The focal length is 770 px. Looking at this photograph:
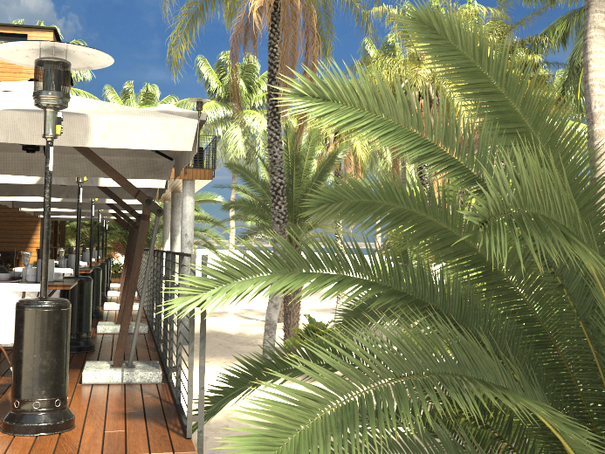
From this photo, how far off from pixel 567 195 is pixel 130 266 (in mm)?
7159

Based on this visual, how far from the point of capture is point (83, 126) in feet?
16.1

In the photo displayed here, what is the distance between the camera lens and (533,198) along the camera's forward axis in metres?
2.65

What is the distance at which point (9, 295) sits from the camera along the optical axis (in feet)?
15.9

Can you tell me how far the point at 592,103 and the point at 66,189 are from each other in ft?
24.3

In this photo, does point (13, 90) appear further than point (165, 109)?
No

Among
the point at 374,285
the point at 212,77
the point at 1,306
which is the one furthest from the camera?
the point at 212,77

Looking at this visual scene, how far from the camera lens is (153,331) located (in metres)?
9.23

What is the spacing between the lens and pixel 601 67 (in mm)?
10941

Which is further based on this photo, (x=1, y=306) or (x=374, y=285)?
(x=1, y=306)

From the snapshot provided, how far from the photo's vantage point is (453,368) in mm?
3236

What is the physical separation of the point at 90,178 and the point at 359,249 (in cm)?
472

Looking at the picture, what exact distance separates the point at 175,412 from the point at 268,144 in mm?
16991

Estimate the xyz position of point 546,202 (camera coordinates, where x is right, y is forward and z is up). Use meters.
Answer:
(0.86, 2.74, 0.09)

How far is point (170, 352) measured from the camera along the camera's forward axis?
5855mm

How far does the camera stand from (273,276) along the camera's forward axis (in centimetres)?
416

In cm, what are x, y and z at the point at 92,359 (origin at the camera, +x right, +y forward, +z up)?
(-190, 706, -120)

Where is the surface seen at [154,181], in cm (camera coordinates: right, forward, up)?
(-160, 834, 50)

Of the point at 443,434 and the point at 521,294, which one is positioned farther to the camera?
the point at 521,294

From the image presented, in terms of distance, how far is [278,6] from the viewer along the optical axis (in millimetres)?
18621

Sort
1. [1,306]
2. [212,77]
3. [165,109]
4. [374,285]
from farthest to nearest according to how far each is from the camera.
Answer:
[212,77] → [165,109] → [1,306] → [374,285]

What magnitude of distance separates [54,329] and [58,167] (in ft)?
10.5

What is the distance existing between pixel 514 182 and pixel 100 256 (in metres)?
17.6
